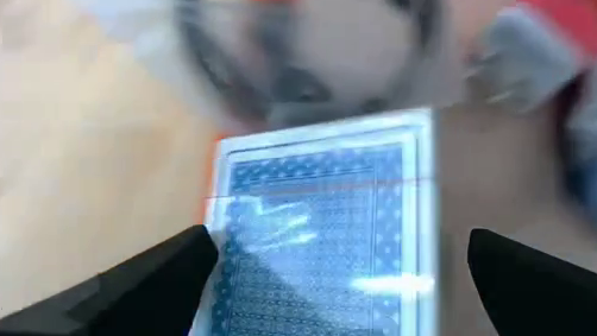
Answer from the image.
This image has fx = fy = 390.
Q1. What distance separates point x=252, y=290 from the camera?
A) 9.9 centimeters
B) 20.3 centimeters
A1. A

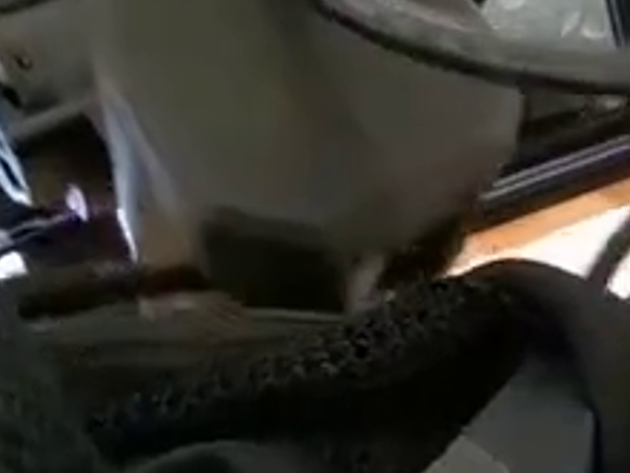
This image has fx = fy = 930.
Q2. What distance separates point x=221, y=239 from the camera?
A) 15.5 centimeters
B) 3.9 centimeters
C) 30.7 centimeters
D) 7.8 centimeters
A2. A

